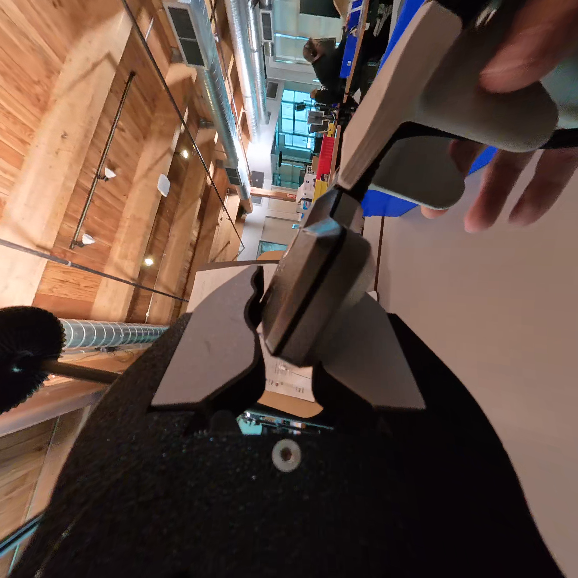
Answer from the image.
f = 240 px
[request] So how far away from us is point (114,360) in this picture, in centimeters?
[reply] 288 centimeters.
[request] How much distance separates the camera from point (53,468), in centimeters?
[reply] 282 centimeters.
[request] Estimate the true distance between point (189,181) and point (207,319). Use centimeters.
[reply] 557 centimeters.
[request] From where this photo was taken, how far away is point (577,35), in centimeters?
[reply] 7 centimeters.
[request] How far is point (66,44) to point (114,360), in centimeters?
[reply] 325 centimeters.
